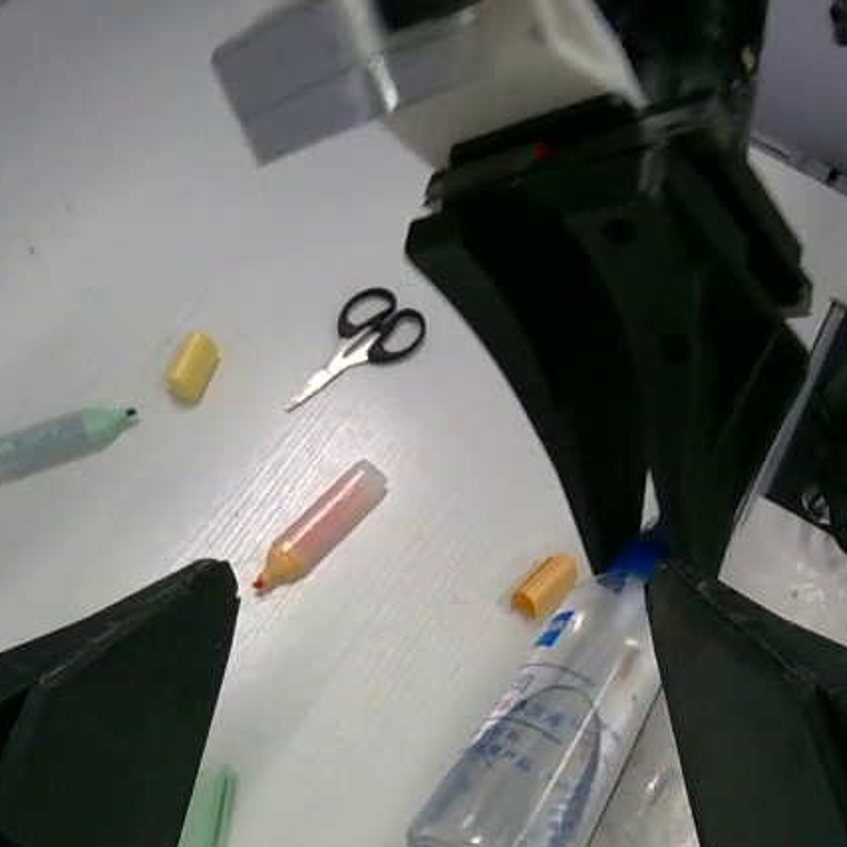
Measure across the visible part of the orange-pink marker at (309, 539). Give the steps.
Physical size ≈ 10.2 cm
Opposite edges: (259, 590), (378, 471)
Apparent size = √((378 - 259)² + (590 - 471)²) = 168 px
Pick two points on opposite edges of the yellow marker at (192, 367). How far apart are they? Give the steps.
Physical size ≈ 4.6 cm
Opposite edges: (177, 398), (208, 336)
Apparent size = √((208 - 177)² + (398 - 336)²) = 69 px
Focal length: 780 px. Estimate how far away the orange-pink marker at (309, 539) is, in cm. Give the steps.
Distance = focal length · physical size / apparent size = 780 · 10.2 / 168 = 47.4 cm
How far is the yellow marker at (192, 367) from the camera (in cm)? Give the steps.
Distance = focal length · physical size / apparent size = 780 · 4.6 / 69 = 52.0 cm
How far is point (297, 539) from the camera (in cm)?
45.7
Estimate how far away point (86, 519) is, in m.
0.453
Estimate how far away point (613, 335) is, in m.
0.228
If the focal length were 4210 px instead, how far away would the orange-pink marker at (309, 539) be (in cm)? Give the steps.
Distance = focal length · physical size / apparent size = 4210 · 10.2 / 168 = 255.6 cm
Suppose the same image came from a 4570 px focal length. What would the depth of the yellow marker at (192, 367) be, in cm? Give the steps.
Distance = focal length · physical size / apparent size = 4570 · 4.6 / 69 = 304.7 cm
